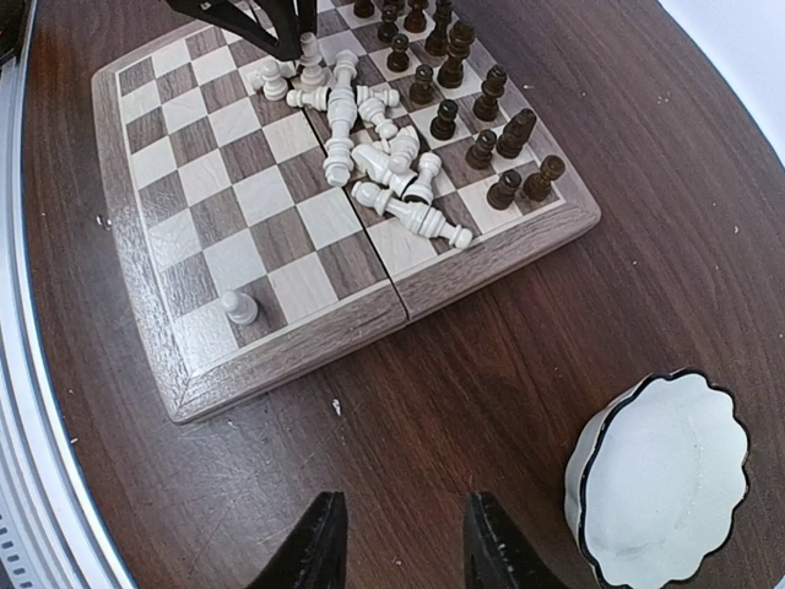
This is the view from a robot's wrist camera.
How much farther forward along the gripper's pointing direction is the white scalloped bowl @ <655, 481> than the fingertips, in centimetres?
About 8.8 cm, forward only.
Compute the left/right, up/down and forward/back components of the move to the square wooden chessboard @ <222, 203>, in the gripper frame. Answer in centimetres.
You'd move 10.4 cm left, 4.4 cm up and 16.4 cm forward.
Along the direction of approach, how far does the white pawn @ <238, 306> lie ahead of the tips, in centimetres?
12.0 cm in the pointing direction.
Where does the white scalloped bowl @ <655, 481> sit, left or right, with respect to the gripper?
Should be right.
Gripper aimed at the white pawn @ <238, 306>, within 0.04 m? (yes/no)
no
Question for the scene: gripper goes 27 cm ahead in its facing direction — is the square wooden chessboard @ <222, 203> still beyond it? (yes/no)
no
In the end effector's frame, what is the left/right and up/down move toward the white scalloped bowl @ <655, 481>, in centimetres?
The sideways and vertical offset from the gripper's axis to the white scalloped bowl @ <655, 481> is 16.8 cm right and 11.5 cm down.
